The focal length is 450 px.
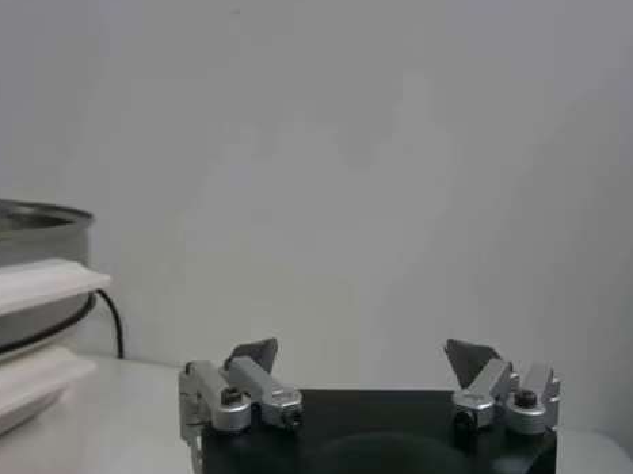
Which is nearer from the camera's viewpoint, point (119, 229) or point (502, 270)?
point (502, 270)

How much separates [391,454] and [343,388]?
44.7cm

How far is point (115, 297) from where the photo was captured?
0.615m

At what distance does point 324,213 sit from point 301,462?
417 mm

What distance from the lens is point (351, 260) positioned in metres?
0.531

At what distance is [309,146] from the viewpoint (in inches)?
20.84

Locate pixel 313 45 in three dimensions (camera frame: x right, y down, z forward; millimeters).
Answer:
(-3, -219, 519)

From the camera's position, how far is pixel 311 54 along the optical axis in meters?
0.520

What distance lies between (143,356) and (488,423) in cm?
56.5

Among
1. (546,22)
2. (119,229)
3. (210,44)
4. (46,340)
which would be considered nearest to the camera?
(46,340)

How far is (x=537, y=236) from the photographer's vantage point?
47.5 centimetres

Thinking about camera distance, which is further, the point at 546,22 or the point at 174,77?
the point at 174,77

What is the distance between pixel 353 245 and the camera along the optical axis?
528mm

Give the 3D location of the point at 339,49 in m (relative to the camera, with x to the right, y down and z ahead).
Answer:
(0.027, -0.212, 0.510)

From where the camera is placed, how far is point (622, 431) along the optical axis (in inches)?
18.81

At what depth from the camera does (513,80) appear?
46.3cm

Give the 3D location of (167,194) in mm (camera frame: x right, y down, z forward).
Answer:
(-191, -55, 591)

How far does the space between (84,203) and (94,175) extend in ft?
0.135

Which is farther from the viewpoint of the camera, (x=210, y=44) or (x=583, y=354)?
(x=210, y=44)

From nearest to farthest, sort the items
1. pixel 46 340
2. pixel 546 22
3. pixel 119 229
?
pixel 46 340
pixel 546 22
pixel 119 229

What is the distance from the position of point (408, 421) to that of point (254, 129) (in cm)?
45.6

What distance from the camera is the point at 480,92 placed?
473 millimetres

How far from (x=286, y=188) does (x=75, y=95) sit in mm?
313
